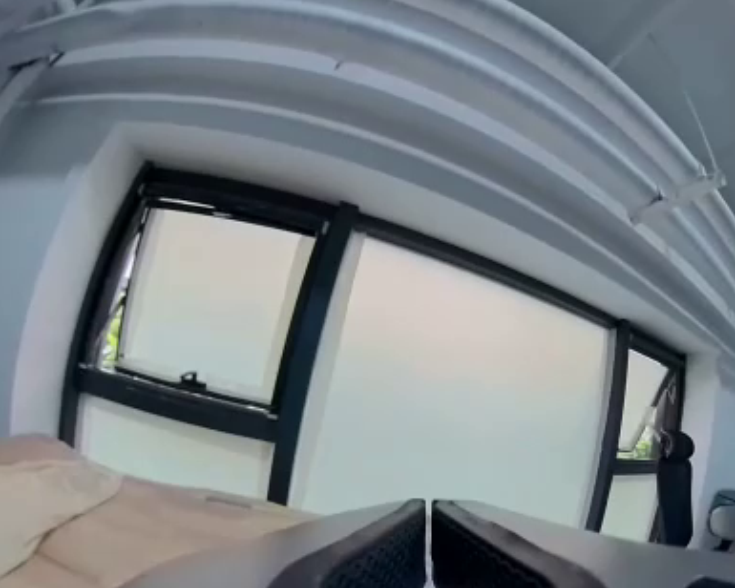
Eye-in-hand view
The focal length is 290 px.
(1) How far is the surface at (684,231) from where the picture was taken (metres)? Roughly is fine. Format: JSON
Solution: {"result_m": 0.83}
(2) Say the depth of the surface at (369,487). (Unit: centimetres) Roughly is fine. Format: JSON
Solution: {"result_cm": 99}
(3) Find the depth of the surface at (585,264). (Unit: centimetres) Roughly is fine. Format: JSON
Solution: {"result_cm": 104}
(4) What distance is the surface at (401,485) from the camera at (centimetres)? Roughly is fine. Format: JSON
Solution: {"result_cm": 101}
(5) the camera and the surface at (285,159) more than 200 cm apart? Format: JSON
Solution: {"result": false}
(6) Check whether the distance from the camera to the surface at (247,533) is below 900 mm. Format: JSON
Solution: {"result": true}
